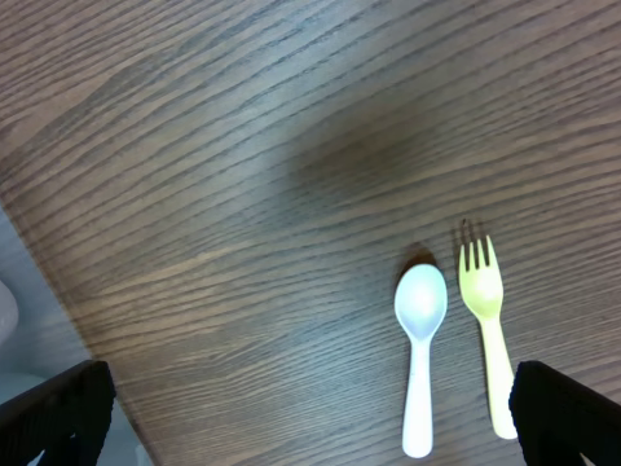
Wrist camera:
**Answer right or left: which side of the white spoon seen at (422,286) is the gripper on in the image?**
Left.

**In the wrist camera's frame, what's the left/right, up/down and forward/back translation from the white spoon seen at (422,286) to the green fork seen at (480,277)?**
Right 36 millimeters, up 6 millimeters and back 1 millimeter.

